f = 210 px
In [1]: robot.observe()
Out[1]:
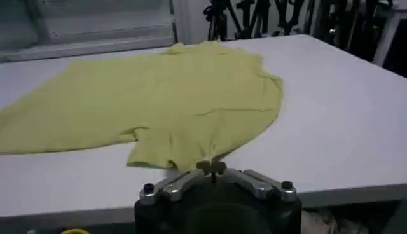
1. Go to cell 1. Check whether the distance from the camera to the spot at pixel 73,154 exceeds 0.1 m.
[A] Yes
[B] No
[A]
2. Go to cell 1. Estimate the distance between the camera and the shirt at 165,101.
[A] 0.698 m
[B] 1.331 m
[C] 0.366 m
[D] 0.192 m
[C]
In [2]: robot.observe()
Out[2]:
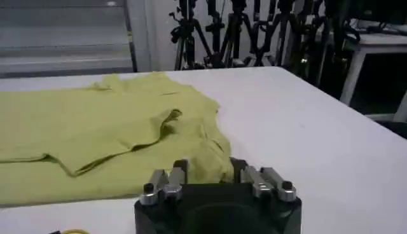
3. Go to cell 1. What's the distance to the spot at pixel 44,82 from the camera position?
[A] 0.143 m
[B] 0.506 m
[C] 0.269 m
[B]
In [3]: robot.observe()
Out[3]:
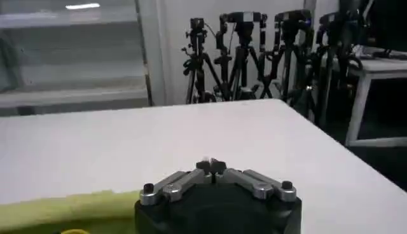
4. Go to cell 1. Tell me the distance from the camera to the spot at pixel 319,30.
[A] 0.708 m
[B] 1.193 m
[B]
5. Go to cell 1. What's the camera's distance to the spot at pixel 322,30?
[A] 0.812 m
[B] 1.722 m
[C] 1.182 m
[C]
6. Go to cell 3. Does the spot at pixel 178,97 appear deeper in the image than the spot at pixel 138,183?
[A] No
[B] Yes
[B]
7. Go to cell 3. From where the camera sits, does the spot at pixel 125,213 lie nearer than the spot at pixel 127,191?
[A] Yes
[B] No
[A]
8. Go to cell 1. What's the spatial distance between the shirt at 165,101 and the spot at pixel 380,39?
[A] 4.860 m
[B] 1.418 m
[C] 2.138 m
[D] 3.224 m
[B]
